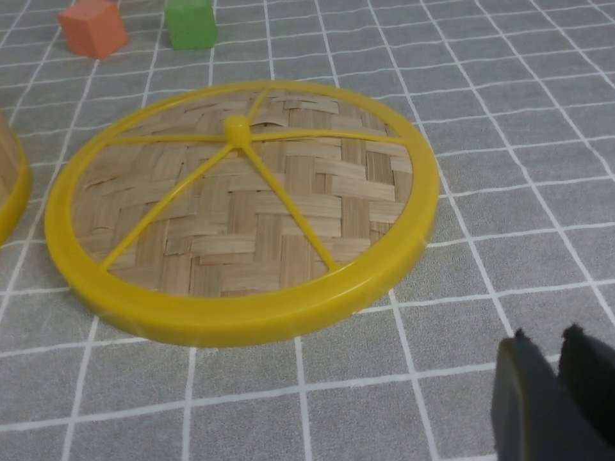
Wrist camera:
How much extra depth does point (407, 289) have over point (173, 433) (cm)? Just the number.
4.8
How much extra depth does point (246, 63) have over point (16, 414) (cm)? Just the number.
22.4
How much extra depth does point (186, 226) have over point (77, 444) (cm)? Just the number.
5.2
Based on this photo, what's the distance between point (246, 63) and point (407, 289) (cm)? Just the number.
27.0
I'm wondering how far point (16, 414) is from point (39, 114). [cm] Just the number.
26.1
